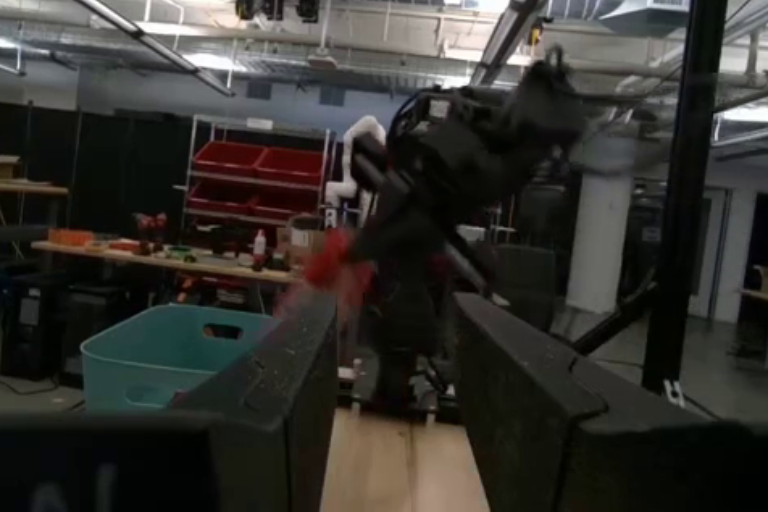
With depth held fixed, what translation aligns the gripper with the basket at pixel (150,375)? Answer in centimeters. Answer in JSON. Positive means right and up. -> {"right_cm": -20.3, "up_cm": -24.5}
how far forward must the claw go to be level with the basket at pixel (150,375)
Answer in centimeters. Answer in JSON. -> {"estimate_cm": 31.7}
